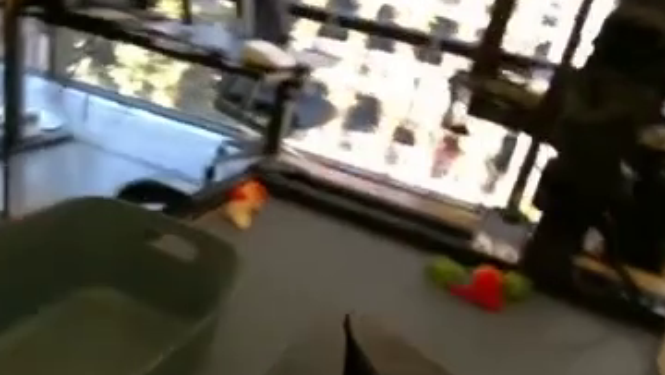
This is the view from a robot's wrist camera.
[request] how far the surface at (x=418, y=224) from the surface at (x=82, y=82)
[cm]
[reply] ~348.9 cm
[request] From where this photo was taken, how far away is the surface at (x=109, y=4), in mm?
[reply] ~2306 mm
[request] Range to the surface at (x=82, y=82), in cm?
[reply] ~370.6 cm
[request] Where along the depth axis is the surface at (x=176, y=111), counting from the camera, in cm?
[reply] ~353.7 cm
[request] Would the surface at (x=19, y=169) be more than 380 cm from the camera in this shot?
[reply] No
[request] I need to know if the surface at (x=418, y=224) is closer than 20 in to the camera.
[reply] No
